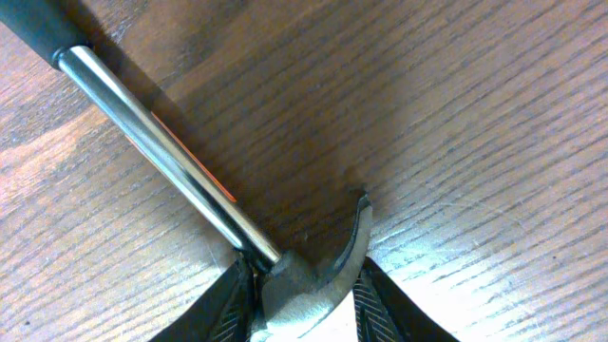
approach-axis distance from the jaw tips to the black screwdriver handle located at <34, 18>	2.0 centimetres
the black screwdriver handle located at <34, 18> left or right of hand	left
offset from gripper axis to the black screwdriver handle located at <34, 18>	7.3 centimetres to the left; 7.4 centimetres up
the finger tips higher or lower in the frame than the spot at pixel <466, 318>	higher
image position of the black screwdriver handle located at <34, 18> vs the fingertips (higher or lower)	higher
